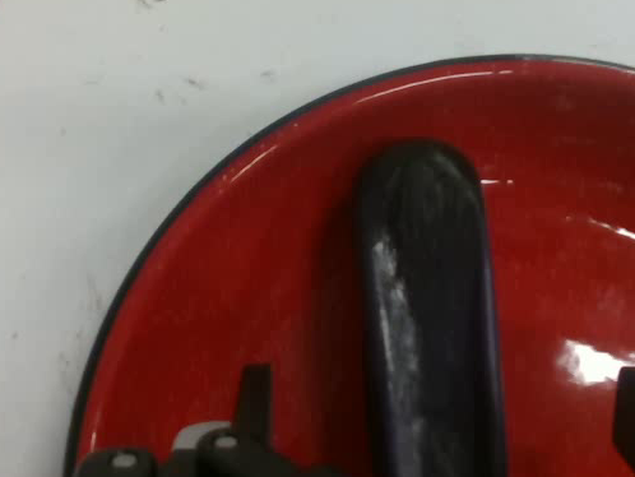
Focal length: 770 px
Guess how far the red plate at (223, 311) is from the lens.
Answer:
22.8 centimeters
Which is the more faraway one, point (384, 288) or point (102, 188)?
Answer:
Point (102, 188)
Estimate the real-world distance between the eggplant at (432, 325) and the red plate at (223, 311).
Answer:
6.2 centimeters
For this image, is the eggplant at (432, 325) less than 9 centimeters away from the camera? Return a boolean.
Answer:
False
